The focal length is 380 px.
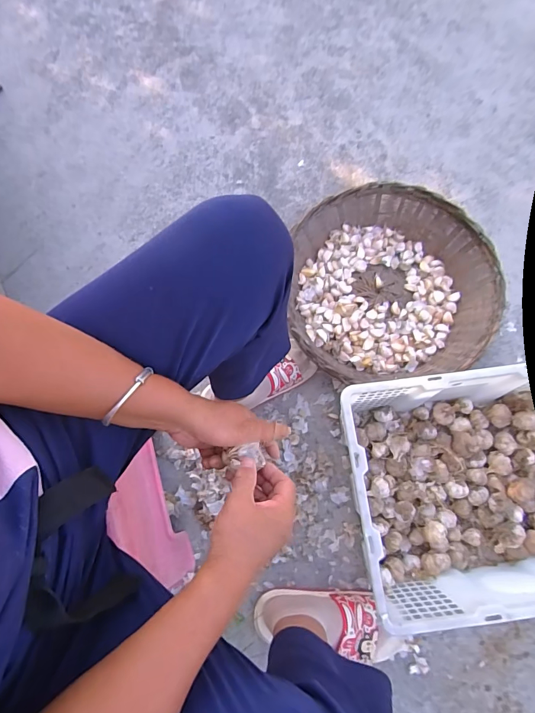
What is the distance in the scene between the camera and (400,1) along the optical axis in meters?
1.180

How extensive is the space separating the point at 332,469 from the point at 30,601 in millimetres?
547

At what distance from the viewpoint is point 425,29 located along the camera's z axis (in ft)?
3.747

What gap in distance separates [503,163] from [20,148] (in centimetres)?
124.2

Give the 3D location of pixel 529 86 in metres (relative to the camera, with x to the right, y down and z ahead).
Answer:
(0.750, -0.772, 1.077)

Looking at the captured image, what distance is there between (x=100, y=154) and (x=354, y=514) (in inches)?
40.47

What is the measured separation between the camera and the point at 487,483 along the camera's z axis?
699 mm

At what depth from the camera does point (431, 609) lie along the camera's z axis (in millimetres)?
554

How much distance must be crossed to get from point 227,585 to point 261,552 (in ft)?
0.131

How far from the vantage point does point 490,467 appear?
0.709 metres

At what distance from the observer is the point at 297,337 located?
0.708m

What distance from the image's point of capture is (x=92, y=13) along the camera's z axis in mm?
1099

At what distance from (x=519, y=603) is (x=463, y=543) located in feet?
0.470

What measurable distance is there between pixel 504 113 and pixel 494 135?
9.4cm

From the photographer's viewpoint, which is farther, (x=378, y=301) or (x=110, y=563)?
(x=378, y=301)

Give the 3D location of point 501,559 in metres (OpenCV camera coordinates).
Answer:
(0.426, 0.370, 0.687)

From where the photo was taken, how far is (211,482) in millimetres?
718

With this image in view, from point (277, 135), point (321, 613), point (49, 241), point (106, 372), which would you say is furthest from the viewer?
point (277, 135)

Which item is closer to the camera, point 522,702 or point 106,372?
point 106,372

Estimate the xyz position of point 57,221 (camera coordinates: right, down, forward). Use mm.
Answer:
(-503, -323, 902)

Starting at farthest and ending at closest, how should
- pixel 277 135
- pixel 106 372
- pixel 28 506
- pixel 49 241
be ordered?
pixel 277 135 → pixel 49 241 → pixel 106 372 → pixel 28 506

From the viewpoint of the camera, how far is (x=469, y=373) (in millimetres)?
624

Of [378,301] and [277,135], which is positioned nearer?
[378,301]
